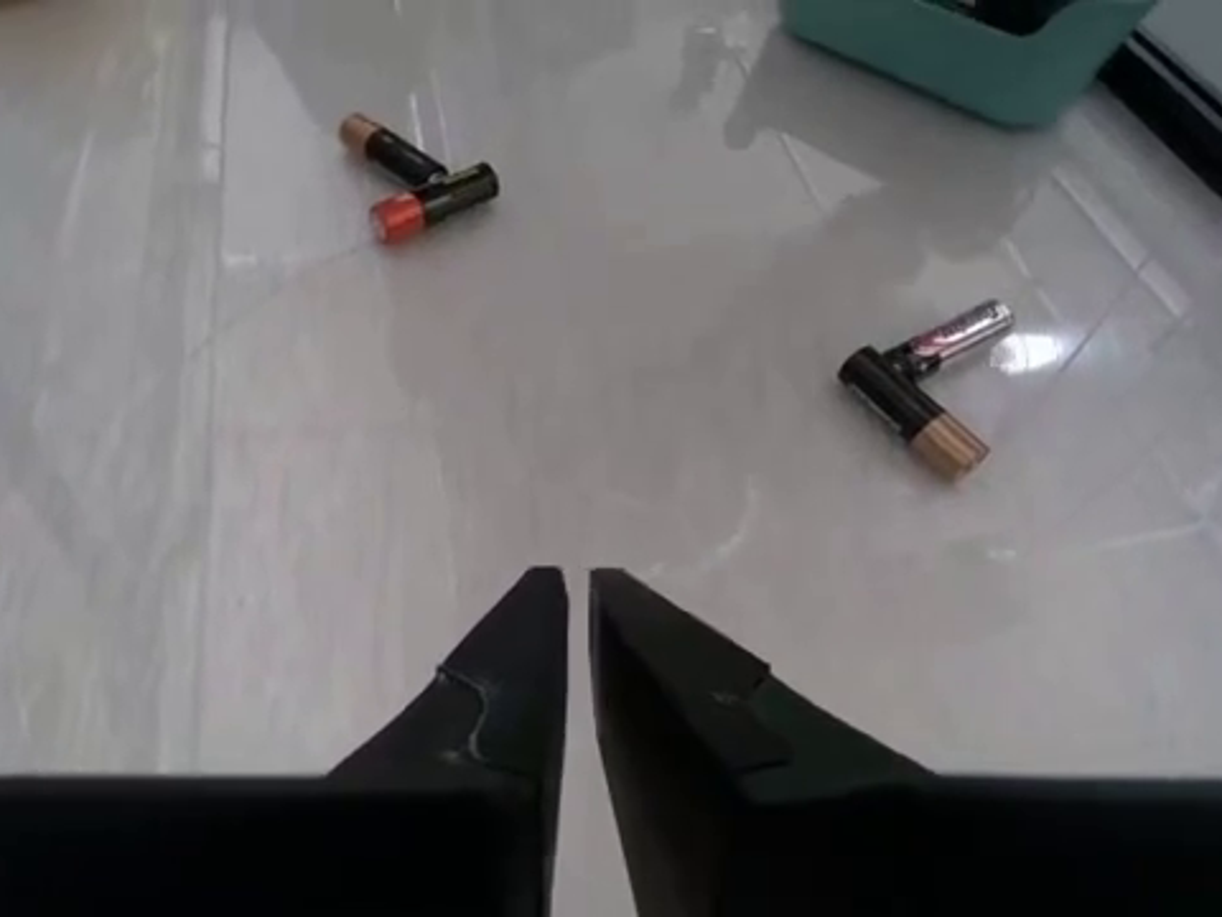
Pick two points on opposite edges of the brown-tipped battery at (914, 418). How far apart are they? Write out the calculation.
Physical size ≈ 4.7 cm
Opposite edges: (849, 362), (970, 467)
Size in pixels = sqrt((970 - 849)^2 + (467 - 362)^2) = 160 px
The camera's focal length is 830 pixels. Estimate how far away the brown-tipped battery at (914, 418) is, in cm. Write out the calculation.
Depth = focal length * physical size / size in pixels = 830 * 4.7 / 160 = 24.4 cm
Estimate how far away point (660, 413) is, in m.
0.26
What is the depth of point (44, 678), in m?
0.20
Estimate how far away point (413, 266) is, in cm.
29.4
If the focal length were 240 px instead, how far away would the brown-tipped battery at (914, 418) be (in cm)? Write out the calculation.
Depth = focal length * physical size / size in pixels = 240 * 4.7 / 160 = 7.0 cm
